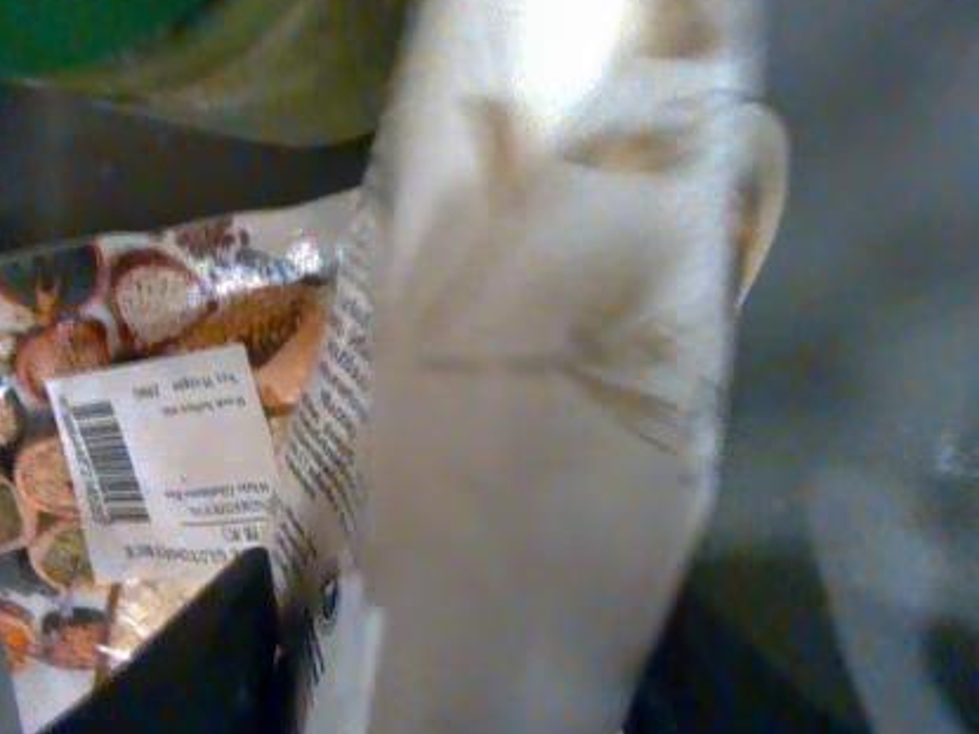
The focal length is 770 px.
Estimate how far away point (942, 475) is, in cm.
10.6
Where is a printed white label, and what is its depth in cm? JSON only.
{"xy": [159, 418], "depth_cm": 12.5}
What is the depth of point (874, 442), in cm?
10.8
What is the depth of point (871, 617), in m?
0.11
